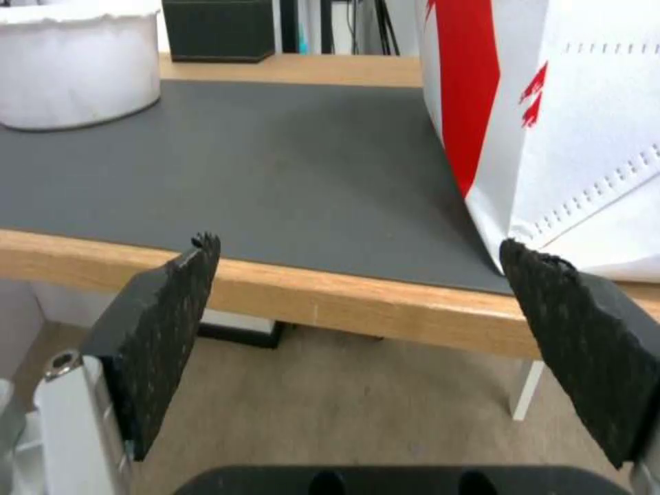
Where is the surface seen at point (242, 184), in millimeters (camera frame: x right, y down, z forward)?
(-86, -45, 323)

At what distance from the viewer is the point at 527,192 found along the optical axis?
20.1 centimetres

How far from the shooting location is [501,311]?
0.710 feet

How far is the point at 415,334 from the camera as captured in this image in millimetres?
237

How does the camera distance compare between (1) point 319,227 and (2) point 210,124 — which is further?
(2) point 210,124

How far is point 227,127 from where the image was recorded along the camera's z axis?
0.431 m

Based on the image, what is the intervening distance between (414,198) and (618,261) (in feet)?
0.477

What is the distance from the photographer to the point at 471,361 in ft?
3.867

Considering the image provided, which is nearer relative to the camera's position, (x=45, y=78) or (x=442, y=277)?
(x=442, y=277)

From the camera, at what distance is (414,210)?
0.288m

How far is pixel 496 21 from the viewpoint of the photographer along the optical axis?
0.185 m

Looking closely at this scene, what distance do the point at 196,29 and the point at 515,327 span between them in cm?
73.5

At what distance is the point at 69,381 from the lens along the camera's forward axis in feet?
0.216

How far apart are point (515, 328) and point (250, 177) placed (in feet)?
0.815

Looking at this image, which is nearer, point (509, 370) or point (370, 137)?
point (370, 137)

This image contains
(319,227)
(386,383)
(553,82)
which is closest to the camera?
(553,82)

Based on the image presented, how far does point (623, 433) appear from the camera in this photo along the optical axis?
7.7 cm

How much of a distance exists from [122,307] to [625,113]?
0.783 ft

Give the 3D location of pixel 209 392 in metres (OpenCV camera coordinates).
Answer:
(-0.407, 0.365, 1.114)

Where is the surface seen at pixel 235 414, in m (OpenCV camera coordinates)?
(-0.305, 0.400, 1.060)

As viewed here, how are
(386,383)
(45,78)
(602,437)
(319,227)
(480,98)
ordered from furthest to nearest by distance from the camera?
(386,383), (45,78), (319,227), (480,98), (602,437)

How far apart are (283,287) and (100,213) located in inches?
7.22

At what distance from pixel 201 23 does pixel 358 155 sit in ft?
1.707
